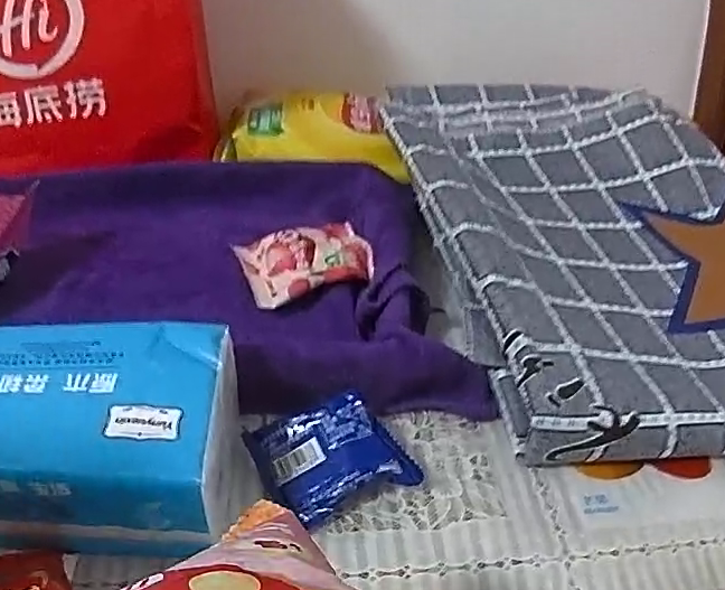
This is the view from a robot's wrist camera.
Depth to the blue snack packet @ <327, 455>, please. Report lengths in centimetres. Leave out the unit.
27.5

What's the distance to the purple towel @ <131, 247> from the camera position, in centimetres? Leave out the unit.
43.4

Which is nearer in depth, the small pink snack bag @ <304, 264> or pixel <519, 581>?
pixel <519, 581>

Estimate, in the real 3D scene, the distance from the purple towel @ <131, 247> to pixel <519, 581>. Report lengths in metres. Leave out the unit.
0.315

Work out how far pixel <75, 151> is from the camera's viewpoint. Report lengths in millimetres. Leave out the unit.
458

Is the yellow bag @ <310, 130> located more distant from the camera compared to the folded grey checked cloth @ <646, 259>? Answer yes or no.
Yes.

